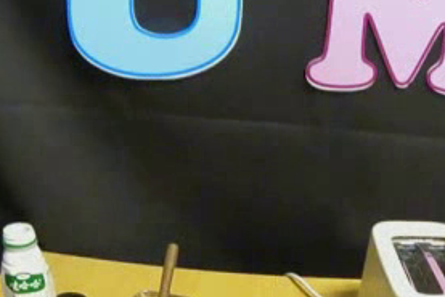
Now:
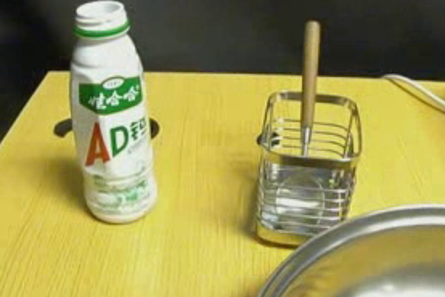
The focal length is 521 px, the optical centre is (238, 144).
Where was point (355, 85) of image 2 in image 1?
[252, 281]
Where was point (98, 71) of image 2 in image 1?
[14, 268]
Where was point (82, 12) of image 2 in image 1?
[7, 230]
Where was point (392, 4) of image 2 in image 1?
[303, 208]
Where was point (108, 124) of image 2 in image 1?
out of view
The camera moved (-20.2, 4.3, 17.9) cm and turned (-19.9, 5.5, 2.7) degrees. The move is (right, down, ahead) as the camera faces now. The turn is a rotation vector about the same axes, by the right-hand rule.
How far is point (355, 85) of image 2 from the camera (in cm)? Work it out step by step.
Same point in image 1: (252, 281)
Lens distortion: too large to triangulate
Depth ~ 66.1 cm
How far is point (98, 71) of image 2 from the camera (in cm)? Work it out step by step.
Same point in image 1: (14, 268)
Lens distortion: too large to triangulate
Depth ~ 34.3 cm
